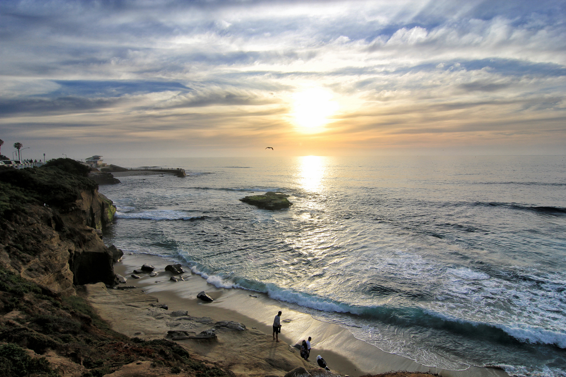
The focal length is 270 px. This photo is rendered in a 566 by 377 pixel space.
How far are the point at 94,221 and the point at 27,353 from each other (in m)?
28.2

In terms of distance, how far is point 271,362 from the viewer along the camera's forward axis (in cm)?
1088

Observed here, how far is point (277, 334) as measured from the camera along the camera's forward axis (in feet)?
43.8

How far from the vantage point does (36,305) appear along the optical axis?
361 inches

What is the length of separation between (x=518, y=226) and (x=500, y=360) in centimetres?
2819

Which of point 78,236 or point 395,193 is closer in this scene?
point 78,236

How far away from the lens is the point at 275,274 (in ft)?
68.8

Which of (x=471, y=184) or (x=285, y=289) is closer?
(x=285, y=289)

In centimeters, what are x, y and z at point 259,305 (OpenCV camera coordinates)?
(-145, 731, 1697)

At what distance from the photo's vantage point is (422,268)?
71.2 feet

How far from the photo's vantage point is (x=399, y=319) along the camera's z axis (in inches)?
604

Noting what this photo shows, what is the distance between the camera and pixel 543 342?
1359 centimetres

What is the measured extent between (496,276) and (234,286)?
62.8ft

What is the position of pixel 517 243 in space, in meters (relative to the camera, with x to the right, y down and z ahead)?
(23.50, 5.47, 27.20)

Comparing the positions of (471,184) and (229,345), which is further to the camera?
(471,184)

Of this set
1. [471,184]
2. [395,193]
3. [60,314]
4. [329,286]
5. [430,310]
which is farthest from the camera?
[471,184]

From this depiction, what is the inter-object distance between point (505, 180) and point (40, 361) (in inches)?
4011

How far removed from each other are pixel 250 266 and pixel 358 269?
8750 mm

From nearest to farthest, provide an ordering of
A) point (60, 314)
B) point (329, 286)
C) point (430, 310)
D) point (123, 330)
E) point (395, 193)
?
point (60, 314)
point (123, 330)
point (430, 310)
point (329, 286)
point (395, 193)

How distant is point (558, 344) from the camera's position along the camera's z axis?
13445 mm

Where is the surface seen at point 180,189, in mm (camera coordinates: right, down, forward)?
(-26909, 230, 71625)

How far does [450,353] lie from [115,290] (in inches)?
729

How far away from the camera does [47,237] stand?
1372cm
